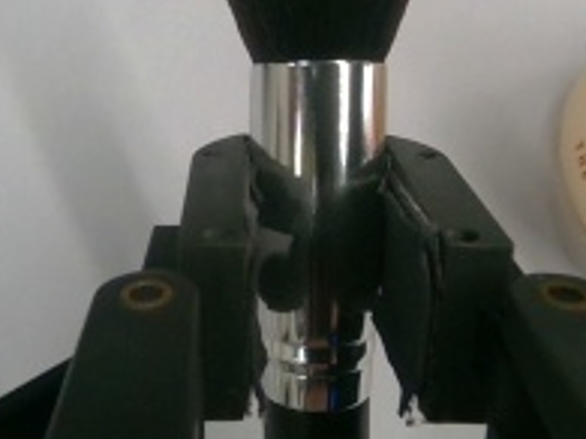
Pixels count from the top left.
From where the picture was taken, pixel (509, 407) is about 7.4 centimeters away.
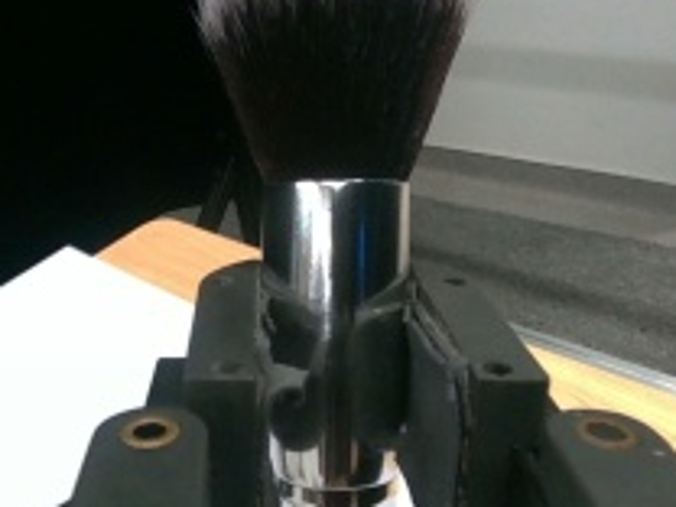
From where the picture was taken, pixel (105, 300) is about 51.9 centimeters away.
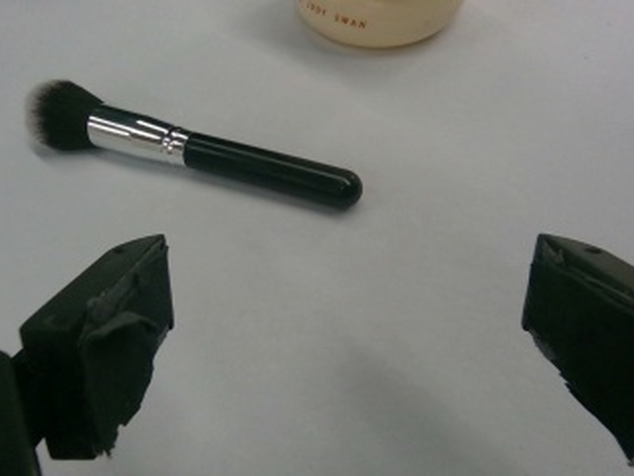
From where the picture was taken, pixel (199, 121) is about 22.0 centimeters away.
